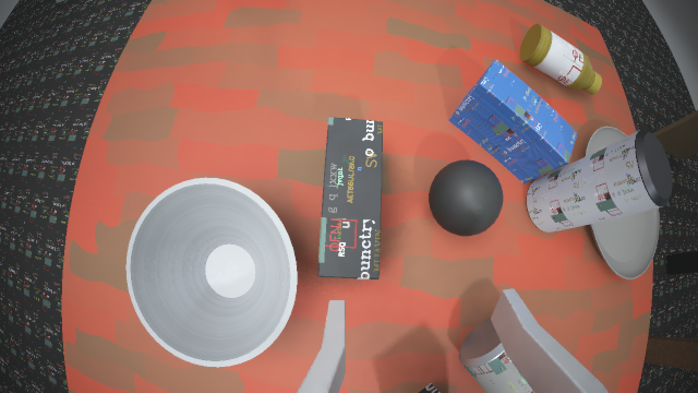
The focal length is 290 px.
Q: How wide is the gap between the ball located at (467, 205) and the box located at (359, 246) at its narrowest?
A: 4.1 cm.
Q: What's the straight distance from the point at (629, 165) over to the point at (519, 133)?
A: 9.3 cm.
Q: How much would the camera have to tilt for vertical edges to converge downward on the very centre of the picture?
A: 14°.
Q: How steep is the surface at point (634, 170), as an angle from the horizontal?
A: 89°.
